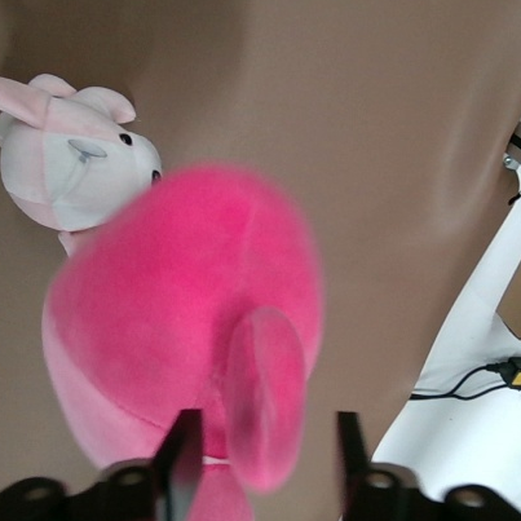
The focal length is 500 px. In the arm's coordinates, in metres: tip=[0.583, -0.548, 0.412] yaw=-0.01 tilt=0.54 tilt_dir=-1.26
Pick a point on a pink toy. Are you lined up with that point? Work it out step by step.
Pink toy: pixel (188, 307)
Going straight down, the gripper lands at: (268, 459)
Gap right in the image ≈ -0.021 m
Gap up in the image ≈ 0.028 m
Image right, in the arm's axes = (cos(yaw), sin(yaw)) = (cos(-0.01), sin(-0.01)) = (1.000, -0.010)
Image up, in the arm's axes = (-sin(yaw), cos(yaw)) = (0.010, 1.000)
Move = gap right * image right + gap up * image up = -0.021 * (1.000, -0.010) + 0.028 * (0.010, 1.000) = (-0.021, 0.028) m
Goal = tip + move = (0.583, -0.548) + (-0.021, 0.028) = (0.562, -0.520) m
Distance to move = sqrt((-0.021)^2 + 0.028^2) = 0.035 m
Lined up (within 0.02 m)? 0.035 >= 0.02, so no
